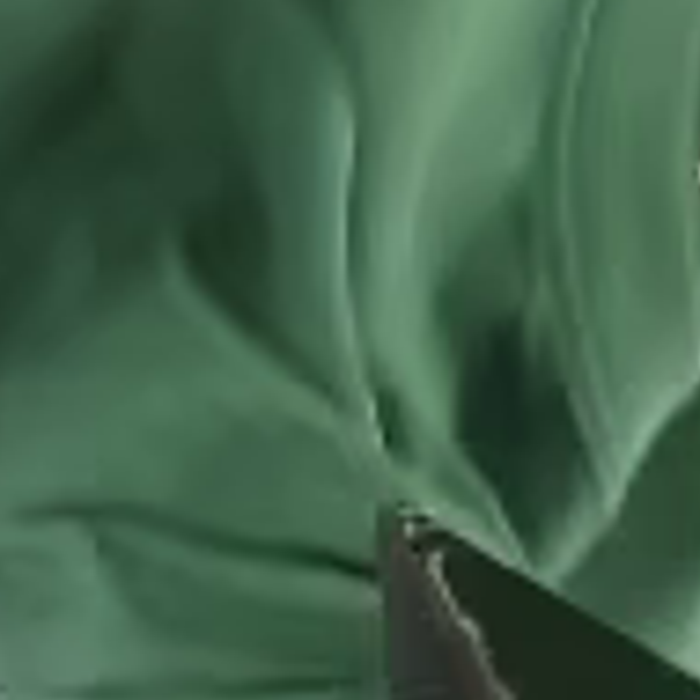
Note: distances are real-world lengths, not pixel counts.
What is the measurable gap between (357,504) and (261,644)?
32 mm

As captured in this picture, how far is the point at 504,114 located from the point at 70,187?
0.094 m

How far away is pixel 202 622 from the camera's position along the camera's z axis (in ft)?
1.064

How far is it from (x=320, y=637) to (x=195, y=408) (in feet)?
0.204

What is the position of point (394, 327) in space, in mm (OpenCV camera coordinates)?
(8, -4, 334)

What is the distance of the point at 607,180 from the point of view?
35.6 cm

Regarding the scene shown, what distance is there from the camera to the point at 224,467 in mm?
313

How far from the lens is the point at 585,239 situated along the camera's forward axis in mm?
357

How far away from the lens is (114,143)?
279mm

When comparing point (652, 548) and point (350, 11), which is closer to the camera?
point (350, 11)

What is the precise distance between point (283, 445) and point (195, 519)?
2.0cm

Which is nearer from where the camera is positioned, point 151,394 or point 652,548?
point 151,394

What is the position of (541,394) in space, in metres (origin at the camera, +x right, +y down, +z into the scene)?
(0.039, 0.009, 0.367)

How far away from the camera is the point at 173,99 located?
28.1 cm

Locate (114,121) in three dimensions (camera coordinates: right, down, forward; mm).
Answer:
(-37, -36, 278)

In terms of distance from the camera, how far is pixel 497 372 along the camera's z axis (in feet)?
1.180

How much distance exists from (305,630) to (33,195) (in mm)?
108

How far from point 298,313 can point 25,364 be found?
49mm

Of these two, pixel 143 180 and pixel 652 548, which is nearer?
pixel 143 180

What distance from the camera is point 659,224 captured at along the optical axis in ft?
1.203

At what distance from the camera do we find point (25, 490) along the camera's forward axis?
0.947ft
